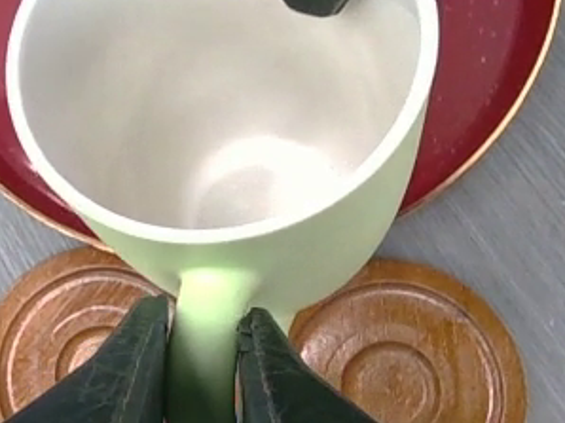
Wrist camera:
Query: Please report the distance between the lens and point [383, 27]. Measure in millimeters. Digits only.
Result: 161
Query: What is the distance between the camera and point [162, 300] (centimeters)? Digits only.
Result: 14.4
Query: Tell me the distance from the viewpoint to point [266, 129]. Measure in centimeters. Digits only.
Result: 20.9
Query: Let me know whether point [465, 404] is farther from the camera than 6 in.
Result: yes
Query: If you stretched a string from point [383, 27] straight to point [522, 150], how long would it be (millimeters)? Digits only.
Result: 201
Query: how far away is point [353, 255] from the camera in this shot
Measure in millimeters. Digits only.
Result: 160
